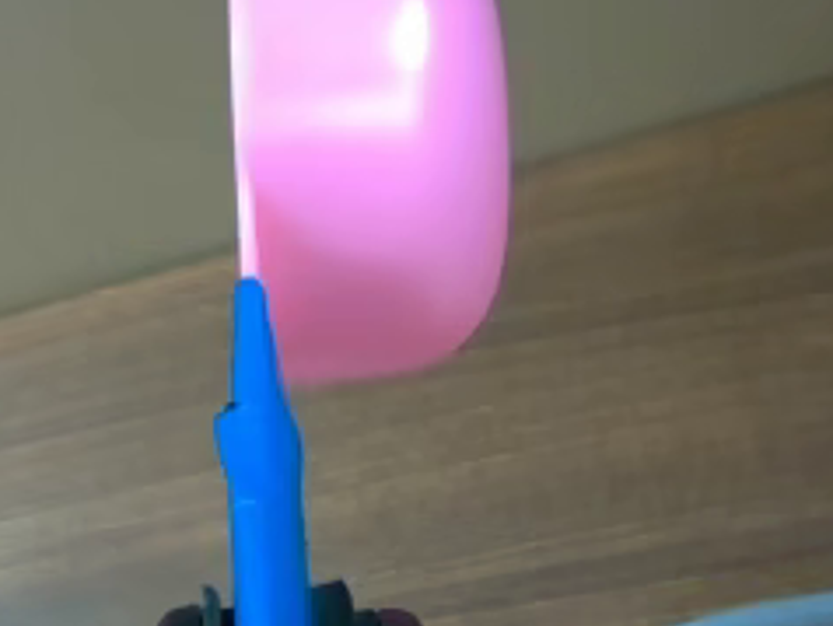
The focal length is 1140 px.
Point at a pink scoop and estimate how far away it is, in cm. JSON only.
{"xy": [369, 57], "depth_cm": 12.8}
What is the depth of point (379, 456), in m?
0.51
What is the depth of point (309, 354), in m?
0.14
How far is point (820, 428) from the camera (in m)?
0.45
